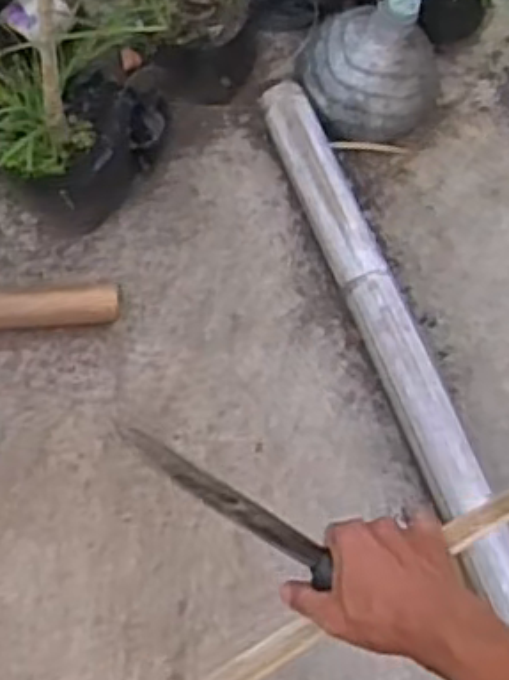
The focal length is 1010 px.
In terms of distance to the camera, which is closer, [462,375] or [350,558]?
[350,558]

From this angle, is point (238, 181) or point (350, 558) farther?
point (238, 181)

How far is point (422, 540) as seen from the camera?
717 millimetres

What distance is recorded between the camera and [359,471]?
1474mm

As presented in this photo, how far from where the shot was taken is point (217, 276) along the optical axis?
158.9cm

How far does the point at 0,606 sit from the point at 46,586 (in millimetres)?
65

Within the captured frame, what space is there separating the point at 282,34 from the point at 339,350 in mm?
589

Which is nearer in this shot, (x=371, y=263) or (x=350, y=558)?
(x=350, y=558)

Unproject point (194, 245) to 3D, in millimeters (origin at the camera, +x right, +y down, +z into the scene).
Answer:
(-96, -150, 1600)

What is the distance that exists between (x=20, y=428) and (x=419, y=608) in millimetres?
961

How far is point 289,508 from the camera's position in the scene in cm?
144.6

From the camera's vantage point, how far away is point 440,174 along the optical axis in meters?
1.65

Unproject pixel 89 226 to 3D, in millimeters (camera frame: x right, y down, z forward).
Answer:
(-258, -178, 1569)

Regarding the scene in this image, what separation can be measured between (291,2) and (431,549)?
1.23 meters

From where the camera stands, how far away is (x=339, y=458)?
1.48 meters

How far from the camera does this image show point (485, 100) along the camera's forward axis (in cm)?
169.6

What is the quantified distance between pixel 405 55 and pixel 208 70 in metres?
0.31

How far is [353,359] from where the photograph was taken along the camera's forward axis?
1.54 metres

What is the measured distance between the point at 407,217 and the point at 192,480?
936mm

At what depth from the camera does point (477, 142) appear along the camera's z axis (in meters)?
1.69

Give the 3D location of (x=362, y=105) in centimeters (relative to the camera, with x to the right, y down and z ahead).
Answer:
(17.3, -37.3, 158.6)
